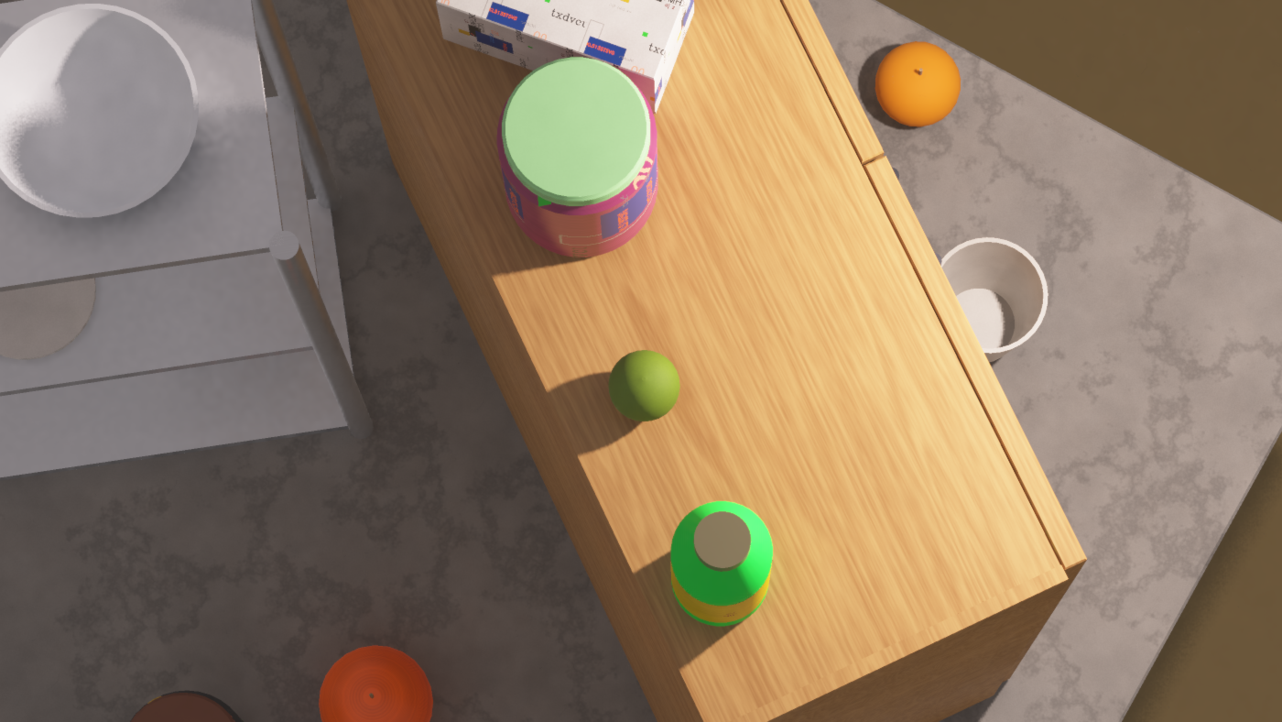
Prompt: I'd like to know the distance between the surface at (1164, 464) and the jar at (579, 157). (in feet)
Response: 2.6 ft.

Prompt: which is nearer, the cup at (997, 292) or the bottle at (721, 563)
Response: The bottle.

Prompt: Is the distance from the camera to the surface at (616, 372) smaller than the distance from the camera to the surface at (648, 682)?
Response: Yes.

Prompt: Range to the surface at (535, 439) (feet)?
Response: 8.8 ft.

